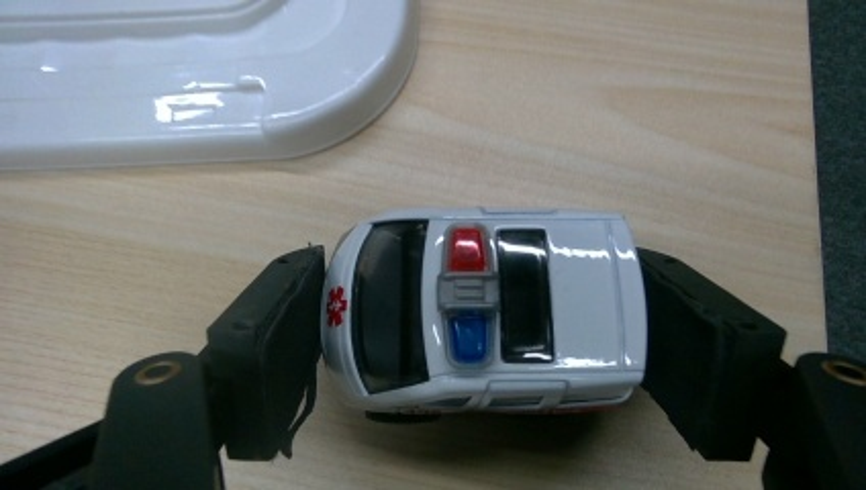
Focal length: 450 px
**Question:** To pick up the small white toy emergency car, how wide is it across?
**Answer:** 3.4 cm

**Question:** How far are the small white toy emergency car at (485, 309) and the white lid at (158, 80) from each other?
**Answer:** 11.3 cm

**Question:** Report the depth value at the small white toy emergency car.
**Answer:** 6.9 cm

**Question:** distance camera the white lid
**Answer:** 12.2 cm

